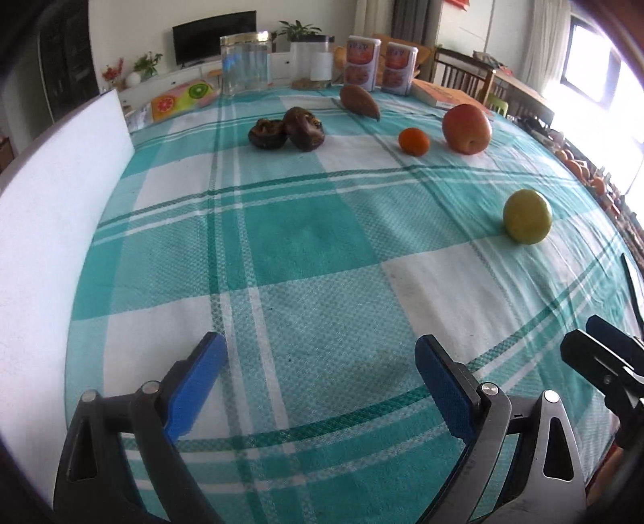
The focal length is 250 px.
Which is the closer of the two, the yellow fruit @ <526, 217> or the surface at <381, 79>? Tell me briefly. Going with the yellow fruit @ <526, 217>.
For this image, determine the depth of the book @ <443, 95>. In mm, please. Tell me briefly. 401 millimeters from the camera.
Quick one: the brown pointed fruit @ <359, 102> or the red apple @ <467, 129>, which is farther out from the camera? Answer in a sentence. The brown pointed fruit, it's more distant.
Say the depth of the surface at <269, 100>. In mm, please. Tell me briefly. Approximately 330 millimeters.
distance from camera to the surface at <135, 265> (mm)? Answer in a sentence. Its depth is about 137 millimeters.
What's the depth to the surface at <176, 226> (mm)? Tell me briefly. Approximately 159 millimeters.
